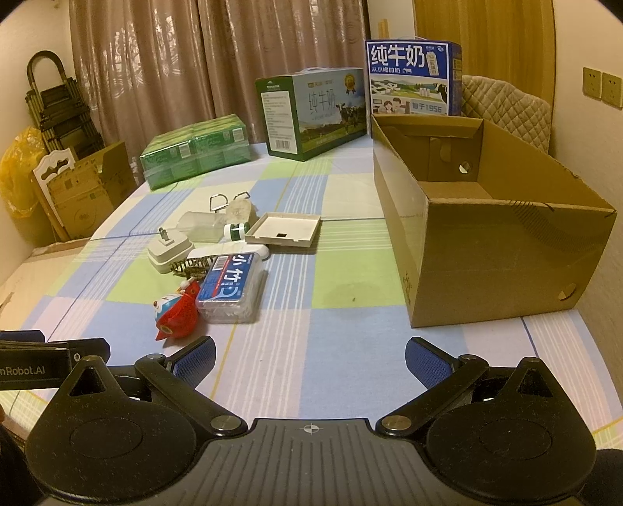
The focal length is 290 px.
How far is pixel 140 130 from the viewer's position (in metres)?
1.489

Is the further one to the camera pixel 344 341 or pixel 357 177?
pixel 357 177

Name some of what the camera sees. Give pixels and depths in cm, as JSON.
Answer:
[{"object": "shallow white tray", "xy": [286, 230], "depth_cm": 40.2}, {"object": "white plug adapter", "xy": [169, 253], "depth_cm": 36.8}, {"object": "green shrink-wrapped pack", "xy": [194, 154], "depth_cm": 61.4}, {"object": "green milk carton case", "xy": [311, 111], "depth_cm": 58.5}, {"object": "blue label", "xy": [231, 288], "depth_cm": 28.7}, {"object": "green-capped bottle", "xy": [235, 231], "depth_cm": 38.9}]

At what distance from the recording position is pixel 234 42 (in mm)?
1163

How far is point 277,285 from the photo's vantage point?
1.086ft

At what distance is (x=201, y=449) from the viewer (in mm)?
48

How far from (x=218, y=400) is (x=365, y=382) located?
12.5cm

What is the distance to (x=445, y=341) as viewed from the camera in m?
0.242

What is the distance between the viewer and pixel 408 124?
0.430m

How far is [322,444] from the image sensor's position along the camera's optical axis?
5.1cm

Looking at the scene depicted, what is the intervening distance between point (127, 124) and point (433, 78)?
6.000 ft

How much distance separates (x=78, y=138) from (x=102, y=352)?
6.794ft

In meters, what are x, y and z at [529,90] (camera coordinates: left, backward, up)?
(-0.681, -0.583, 0.557)

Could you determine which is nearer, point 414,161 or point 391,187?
point 391,187

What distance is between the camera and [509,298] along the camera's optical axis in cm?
22.7

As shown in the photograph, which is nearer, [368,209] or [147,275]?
[147,275]

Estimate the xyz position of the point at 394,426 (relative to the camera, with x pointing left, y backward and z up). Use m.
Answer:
(-0.018, -0.055, -0.034)

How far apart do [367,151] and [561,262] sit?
54.9cm
